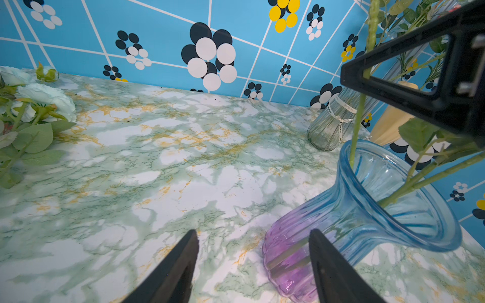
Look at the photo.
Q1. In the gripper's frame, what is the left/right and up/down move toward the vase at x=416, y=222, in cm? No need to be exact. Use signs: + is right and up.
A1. [15, -4]

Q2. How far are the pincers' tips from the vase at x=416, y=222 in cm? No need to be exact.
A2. 16

